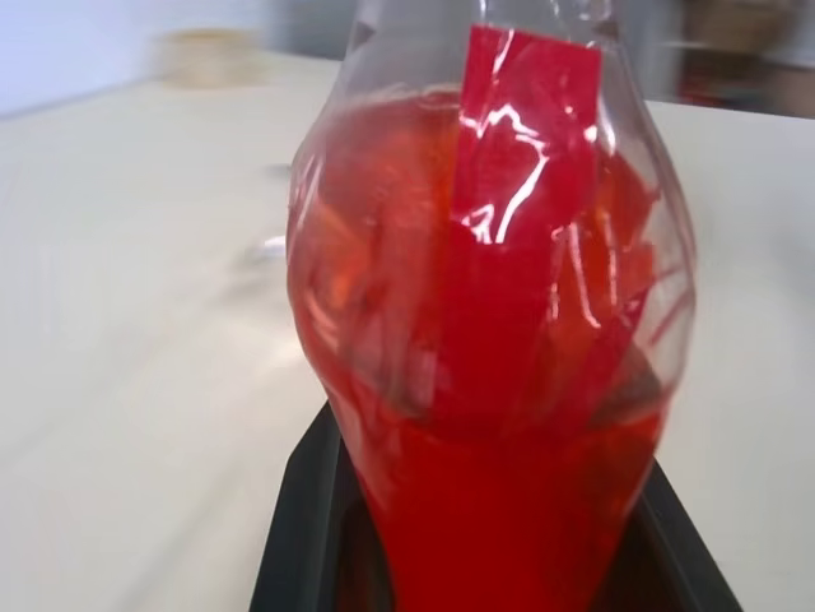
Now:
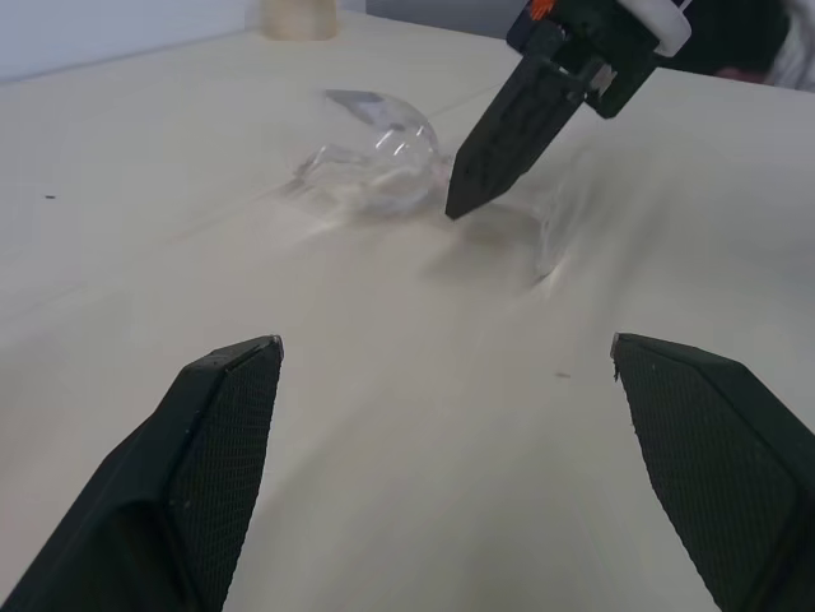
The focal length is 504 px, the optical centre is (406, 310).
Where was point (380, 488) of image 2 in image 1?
out of view
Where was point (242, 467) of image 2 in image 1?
on the gripper
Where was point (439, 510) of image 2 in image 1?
out of view
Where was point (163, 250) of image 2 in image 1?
[88, 418]
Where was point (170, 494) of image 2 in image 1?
on the gripper
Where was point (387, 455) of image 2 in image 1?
out of view
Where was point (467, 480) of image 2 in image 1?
out of view
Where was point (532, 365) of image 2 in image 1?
hidden
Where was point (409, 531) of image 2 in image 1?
out of view
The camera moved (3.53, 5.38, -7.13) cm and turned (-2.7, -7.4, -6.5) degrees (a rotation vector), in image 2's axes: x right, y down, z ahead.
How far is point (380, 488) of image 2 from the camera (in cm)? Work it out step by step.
Same point in image 1: out of view, so can't triangulate
Depth ≈ 17.2 cm
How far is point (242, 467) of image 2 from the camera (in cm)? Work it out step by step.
Same point in image 1: it moves with the camera, so can't triangulate
Depth ≈ 7.9 cm
